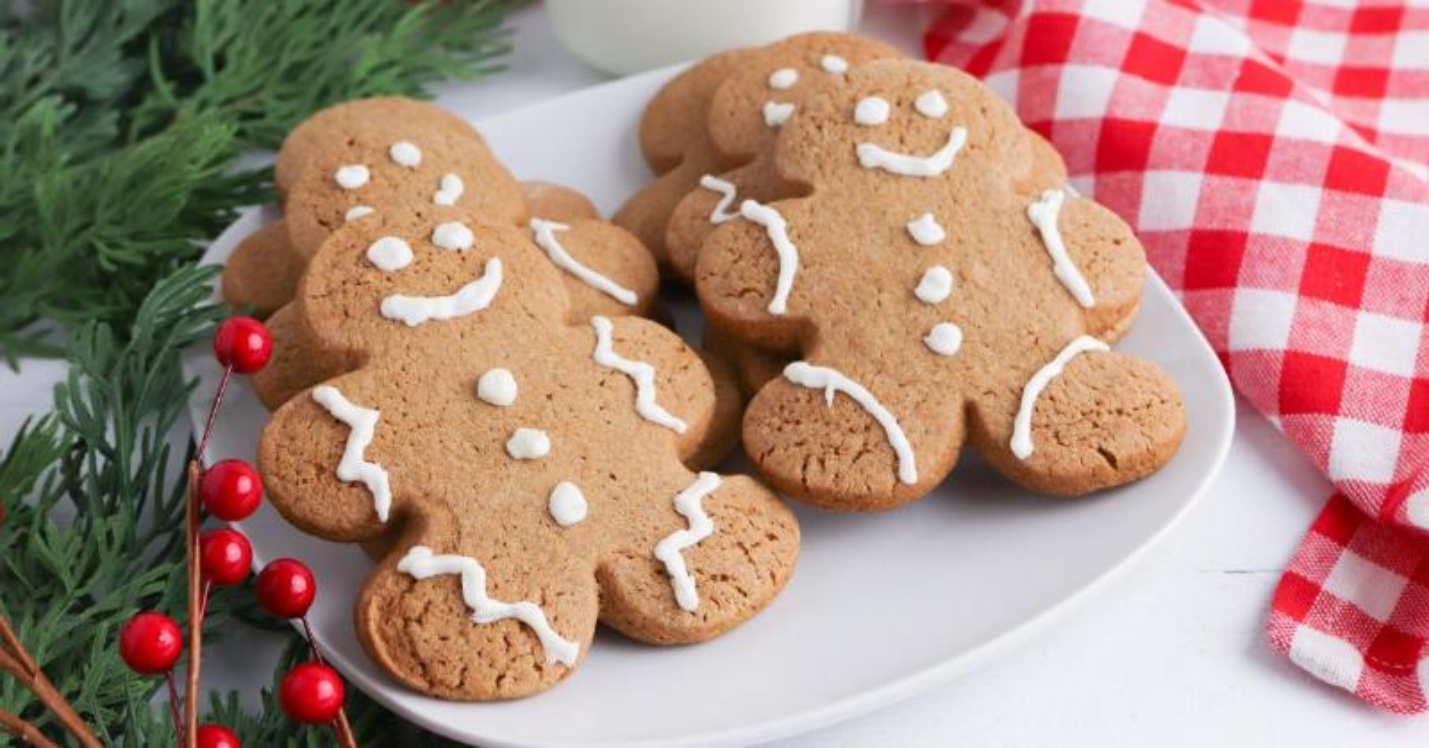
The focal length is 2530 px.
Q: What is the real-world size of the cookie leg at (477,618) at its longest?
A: 3.6 centimeters
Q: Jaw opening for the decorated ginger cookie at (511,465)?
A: 8.4 centimeters
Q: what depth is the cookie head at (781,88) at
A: 46.3 centimeters
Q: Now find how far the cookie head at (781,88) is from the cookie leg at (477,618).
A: 13.3 centimeters
